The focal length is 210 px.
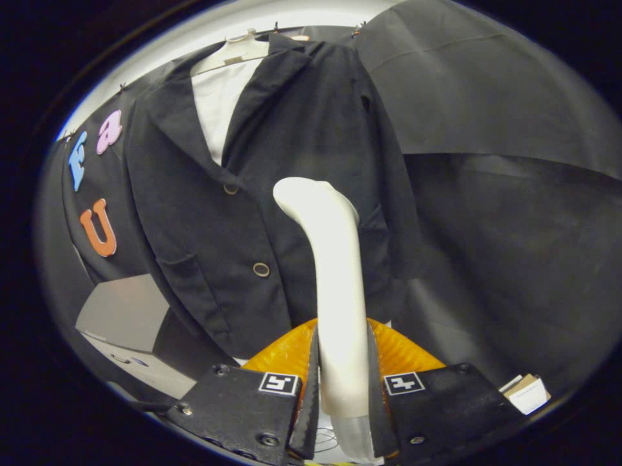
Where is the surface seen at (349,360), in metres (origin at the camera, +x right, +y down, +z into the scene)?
(0.018, 0.084, 0.096)

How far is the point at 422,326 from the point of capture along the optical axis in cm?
73.8

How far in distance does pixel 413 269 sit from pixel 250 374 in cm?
33.1

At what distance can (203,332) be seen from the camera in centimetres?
33.2

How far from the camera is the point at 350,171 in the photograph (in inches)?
10.09

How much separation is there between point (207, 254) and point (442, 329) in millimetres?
869

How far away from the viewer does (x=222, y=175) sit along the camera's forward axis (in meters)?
0.209

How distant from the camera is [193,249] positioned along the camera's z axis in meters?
0.234

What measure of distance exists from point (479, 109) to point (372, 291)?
474 mm

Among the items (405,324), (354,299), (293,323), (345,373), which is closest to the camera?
(345,373)

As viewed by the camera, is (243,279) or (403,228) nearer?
(243,279)

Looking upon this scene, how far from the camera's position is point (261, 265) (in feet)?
0.813

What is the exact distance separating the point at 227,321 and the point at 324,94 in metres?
0.389

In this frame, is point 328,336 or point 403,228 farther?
point 403,228

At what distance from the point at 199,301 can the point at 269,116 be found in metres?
0.297

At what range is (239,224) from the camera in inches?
9.23

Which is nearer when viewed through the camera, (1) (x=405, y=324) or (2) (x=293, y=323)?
(2) (x=293, y=323)

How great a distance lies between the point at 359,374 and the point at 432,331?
2.810 feet

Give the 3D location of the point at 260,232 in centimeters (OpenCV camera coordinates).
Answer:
(-5.9, -0.1, 23.9)

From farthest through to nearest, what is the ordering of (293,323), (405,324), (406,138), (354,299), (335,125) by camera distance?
(405,324)
(406,138)
(293,323)
(335,125)
(354,299)

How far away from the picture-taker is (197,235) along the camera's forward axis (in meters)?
0.230

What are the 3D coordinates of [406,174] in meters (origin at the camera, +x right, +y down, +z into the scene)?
(0.138, -0.101, 0.274)

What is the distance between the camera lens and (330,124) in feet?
0.777
